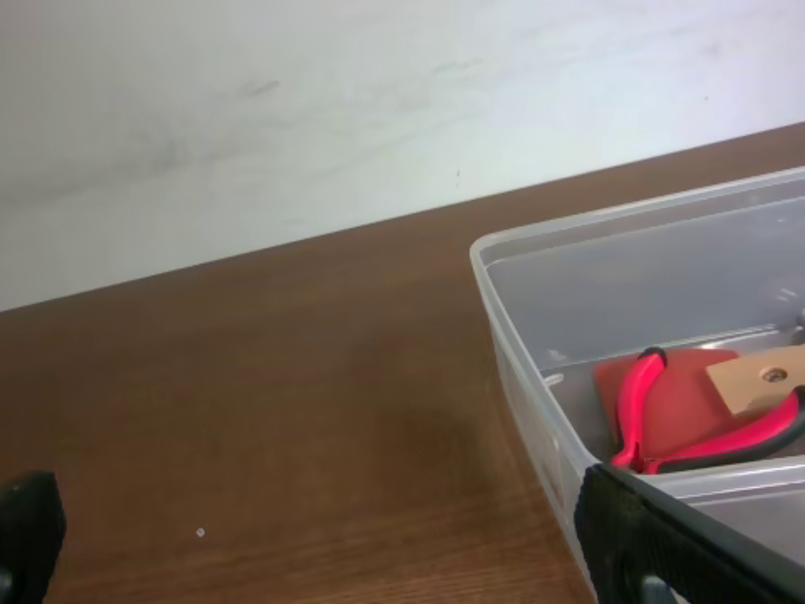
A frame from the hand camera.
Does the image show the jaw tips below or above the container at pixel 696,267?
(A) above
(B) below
B
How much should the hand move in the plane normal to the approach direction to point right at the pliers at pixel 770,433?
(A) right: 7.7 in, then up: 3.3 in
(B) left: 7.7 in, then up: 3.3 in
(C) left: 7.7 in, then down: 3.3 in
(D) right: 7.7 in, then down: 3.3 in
D
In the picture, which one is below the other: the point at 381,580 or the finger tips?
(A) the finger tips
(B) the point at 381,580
B
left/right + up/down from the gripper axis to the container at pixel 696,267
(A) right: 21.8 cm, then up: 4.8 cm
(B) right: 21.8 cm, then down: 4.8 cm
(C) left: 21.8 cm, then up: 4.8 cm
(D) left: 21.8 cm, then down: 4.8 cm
B
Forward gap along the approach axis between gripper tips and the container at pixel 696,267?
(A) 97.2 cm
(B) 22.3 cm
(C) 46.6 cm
B
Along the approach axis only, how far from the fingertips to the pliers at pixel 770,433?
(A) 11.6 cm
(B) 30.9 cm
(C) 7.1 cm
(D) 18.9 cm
A
